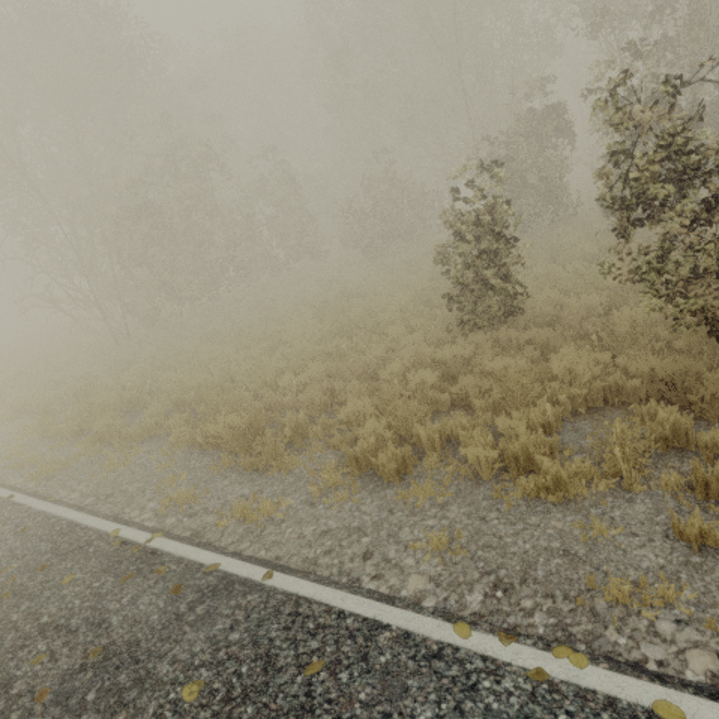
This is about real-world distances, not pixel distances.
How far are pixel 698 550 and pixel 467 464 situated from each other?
2.07 meters

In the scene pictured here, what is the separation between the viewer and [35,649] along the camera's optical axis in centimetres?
419

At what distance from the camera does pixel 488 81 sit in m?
18.0

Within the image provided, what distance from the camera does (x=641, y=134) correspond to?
4870 millimetres

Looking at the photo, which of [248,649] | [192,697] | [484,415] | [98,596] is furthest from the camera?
[484,415]

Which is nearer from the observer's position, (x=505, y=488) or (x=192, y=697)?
(x=192, y=697)

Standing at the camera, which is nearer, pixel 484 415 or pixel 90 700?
pixel 90 700

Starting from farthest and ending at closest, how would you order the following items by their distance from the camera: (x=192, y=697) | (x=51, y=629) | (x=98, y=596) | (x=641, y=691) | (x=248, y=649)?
1. (x=98, y=596)
2. (x=51, y=629)
3. (x=248, y=649)
4. (x=192, y=697)
5. (x=641, y=691)

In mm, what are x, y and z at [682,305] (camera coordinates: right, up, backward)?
(3579, 595, -5350)

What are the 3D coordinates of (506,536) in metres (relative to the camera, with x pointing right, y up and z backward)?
(1.35, -1.63, -4.37)

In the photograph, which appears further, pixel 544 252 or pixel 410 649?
pixel 544 252

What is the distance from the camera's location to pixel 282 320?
15656 millimetres

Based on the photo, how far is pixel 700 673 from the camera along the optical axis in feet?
9.41

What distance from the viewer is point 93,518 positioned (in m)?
6.31

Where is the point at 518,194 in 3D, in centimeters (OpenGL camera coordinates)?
(581, 602, -1771)

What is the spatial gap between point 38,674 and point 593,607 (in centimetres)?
446

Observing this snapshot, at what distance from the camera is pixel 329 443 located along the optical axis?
673cm

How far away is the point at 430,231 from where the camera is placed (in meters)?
25.1

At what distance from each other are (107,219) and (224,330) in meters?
5.78

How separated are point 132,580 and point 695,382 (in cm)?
660

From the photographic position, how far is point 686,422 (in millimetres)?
4960

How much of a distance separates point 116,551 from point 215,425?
225 centimetres

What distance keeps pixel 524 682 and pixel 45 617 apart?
440cm
